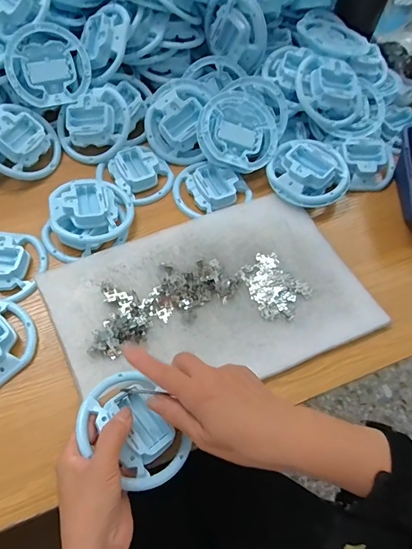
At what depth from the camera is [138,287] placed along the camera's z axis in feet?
1.45

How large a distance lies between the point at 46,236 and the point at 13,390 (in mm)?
185

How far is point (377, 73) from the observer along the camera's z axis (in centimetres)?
61.0

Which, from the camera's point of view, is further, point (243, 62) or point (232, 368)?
point (243, 62)

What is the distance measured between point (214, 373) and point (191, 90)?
1.336ft

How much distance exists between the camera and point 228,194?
510 millimetres

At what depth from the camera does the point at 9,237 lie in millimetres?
447

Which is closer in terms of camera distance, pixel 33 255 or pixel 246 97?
pixel 33 255

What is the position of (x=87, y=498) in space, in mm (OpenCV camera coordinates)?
(-88, 167, 278)

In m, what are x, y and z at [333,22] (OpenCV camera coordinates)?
(0.187, -0.371, 0.614)

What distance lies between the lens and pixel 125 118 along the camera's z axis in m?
0.53

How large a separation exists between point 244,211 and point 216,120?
123mm

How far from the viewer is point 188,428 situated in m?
0.31

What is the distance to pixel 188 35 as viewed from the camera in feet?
1.91

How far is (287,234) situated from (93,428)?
31.7cm

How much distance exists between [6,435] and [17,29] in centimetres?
48.8

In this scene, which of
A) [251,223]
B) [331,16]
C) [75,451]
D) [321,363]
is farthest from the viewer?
[331,16]

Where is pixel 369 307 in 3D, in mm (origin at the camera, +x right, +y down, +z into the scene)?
(183, 38, 450)

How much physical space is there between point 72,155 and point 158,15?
224 mm

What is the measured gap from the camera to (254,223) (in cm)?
50.0

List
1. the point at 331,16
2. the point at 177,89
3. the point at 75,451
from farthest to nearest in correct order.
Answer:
the point at 331,16 → the point at 177,89 → the point at 75,451

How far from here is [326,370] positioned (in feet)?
1.36

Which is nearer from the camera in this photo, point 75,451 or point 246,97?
point 75,451
